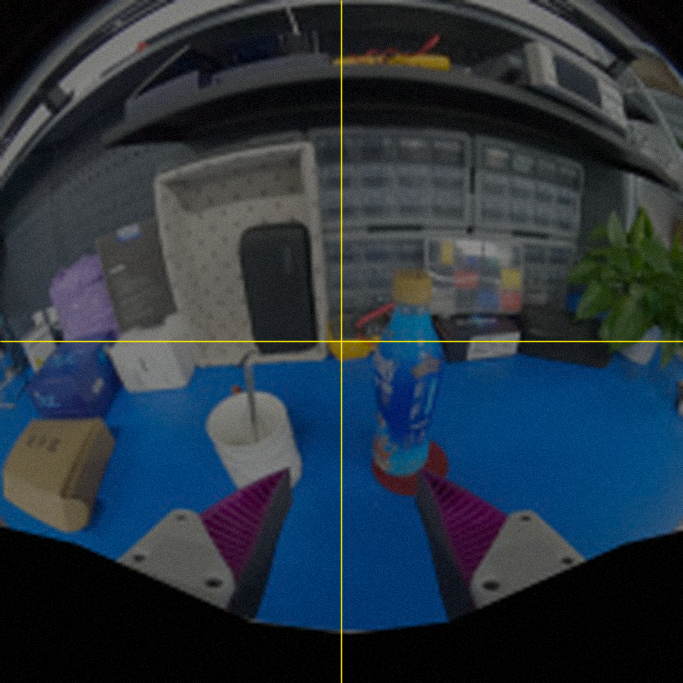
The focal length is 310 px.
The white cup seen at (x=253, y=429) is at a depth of 318mm.
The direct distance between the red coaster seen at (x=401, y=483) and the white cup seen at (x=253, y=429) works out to 173mm.
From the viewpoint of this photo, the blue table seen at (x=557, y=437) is 326mm away.
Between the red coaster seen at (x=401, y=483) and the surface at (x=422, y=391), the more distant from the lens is the red coaster seen at (x=401, y=483).
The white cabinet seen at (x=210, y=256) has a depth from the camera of 507mm.
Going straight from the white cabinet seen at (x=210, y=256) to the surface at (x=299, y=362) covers 251mm.
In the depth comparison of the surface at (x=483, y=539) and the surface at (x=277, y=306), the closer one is the surface at (x=483, y=539).
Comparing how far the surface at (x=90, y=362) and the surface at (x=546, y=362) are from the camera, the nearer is the surface at (x=90, y=362).
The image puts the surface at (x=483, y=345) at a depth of 487mm.
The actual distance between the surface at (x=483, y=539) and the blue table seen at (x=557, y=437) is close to 356mm.
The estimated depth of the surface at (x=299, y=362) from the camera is 531mm.
